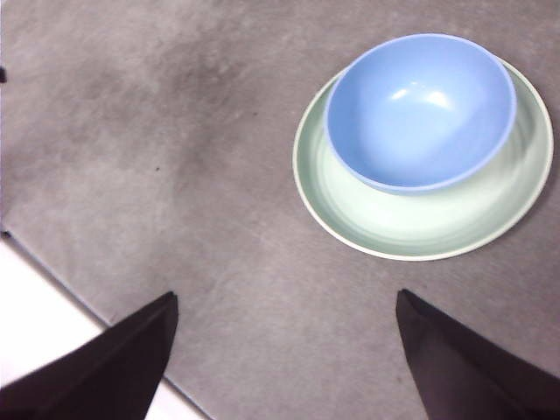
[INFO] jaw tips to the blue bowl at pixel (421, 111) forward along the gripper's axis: 262 mm.
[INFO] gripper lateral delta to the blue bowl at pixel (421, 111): Right by 121 mm.
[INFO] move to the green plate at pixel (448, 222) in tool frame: Right by 128 mm / down by 52 mm / forward by 185 mm.
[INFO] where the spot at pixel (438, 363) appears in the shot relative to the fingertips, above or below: Below.
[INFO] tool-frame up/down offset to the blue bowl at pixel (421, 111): Up by 25 mm.
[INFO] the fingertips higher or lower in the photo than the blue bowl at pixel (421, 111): Lower.
